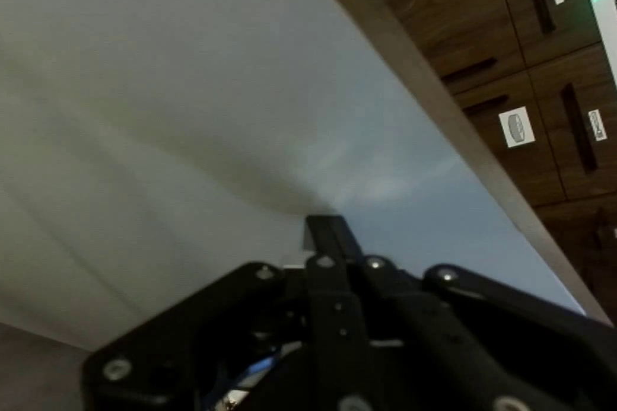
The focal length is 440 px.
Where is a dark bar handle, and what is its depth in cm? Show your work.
Position in the image: (585, 150)
Opposite edges: (565, 86), (592, 171)
Size in pixels = √((592 − 565)² + (171 − 86)²) = 89 px
Real size ≈ 23.9 cm
Depth = focal length × real size ÷ size in pixels = 440 × 23.9 ÷ 89 = 118.2 cm
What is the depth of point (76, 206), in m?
0.193
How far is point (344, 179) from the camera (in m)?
0.155
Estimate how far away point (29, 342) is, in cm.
74.5
